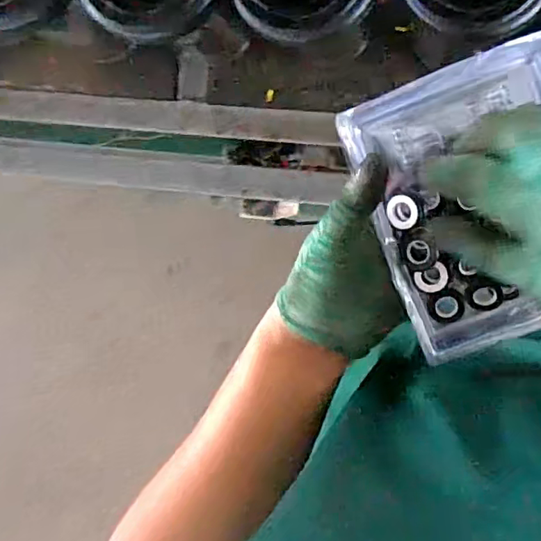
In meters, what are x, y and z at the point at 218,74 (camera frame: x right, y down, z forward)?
(-0.056, -0.225, 0.614)

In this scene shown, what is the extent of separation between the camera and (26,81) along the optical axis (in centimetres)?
72.1

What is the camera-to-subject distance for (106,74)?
62.0cm

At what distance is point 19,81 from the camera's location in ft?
2.36

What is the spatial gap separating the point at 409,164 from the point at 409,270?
0.232 feet

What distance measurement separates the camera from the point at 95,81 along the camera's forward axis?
2.069 ft

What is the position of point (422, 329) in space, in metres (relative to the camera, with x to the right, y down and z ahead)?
(0.099, 0.035, 0.350)

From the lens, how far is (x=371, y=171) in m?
0.30

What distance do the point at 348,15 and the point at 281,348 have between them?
25.8cm

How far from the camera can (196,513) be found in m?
0.37

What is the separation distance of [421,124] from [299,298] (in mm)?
137

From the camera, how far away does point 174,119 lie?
0.64 metres

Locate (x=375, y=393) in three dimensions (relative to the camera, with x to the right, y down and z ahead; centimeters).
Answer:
(7.1, 7.7, 36.8)

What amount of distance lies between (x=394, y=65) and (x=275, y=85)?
13.4cm

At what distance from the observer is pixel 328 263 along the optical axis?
0.33 m

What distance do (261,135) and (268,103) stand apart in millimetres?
44

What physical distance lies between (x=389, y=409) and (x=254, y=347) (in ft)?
0.32

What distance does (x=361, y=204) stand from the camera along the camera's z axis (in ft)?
1.02
